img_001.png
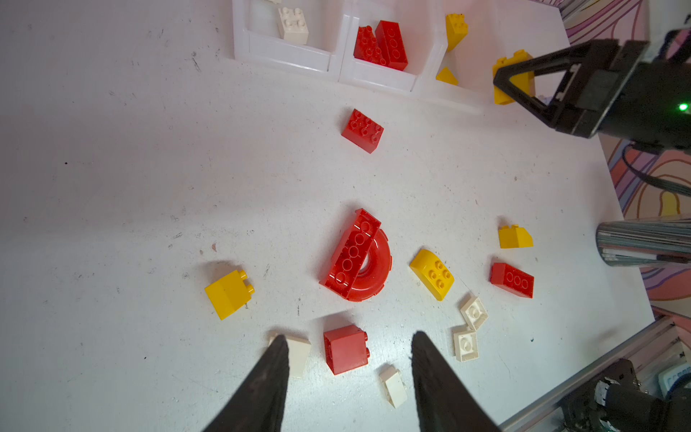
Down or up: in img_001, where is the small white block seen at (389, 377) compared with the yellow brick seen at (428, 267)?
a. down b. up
a. down
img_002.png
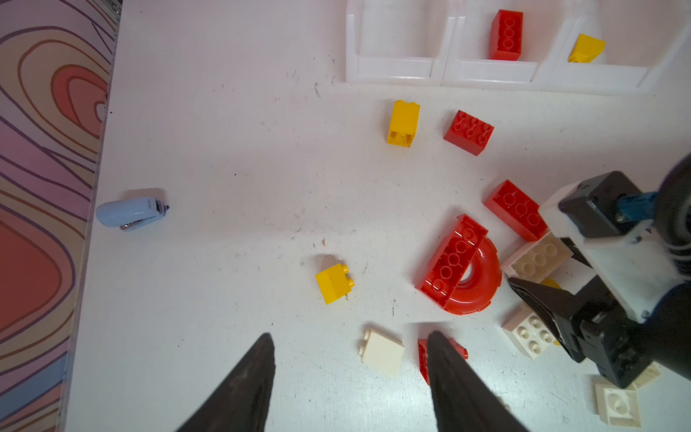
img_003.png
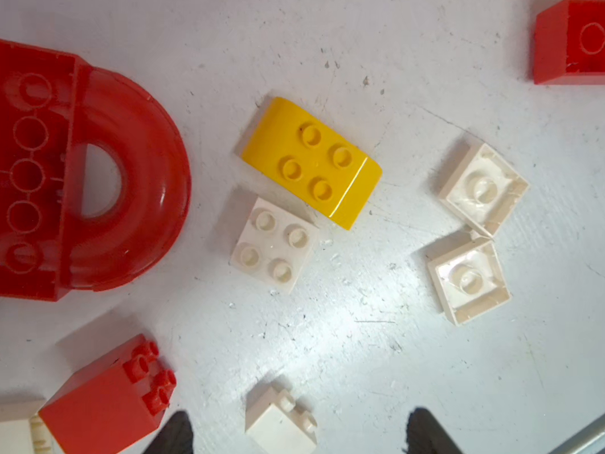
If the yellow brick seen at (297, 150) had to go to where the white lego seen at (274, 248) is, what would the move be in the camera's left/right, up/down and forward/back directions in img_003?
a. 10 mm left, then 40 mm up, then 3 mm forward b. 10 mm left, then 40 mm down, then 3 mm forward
b. 10 mm left, then 40 mm down, then 3 mm forward
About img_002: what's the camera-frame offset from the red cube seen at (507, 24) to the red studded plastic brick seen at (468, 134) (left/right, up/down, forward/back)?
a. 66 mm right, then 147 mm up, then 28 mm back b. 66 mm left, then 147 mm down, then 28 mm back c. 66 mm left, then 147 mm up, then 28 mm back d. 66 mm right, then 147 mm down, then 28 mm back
b. 66 mm left, then 147 mm down, then 28 mm back
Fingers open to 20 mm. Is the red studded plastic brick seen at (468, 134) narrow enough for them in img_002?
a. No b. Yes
a. No
